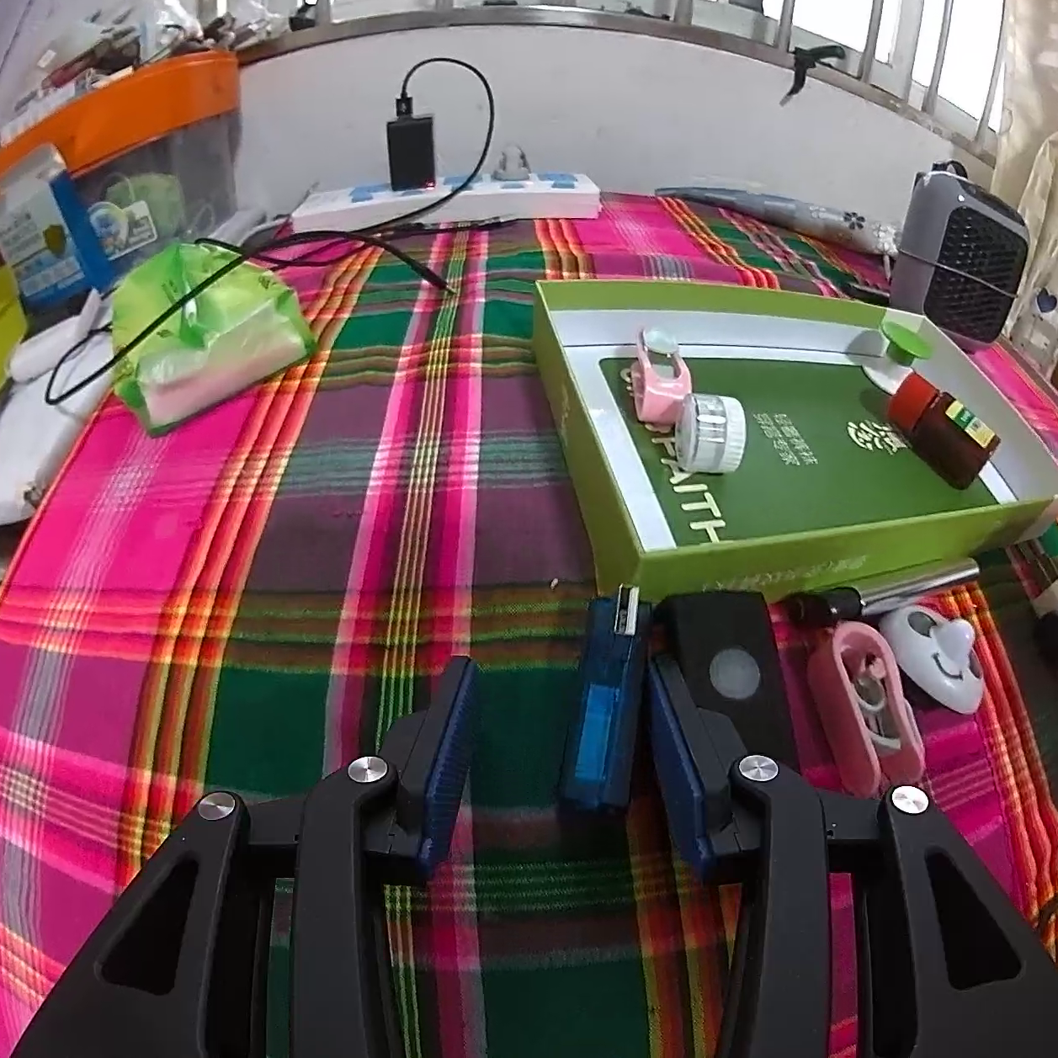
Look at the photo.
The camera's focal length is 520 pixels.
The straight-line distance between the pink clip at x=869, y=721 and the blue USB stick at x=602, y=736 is 0.075 metres.
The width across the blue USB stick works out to 0.013 metres.
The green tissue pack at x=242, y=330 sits 0.180 metres from the camera.
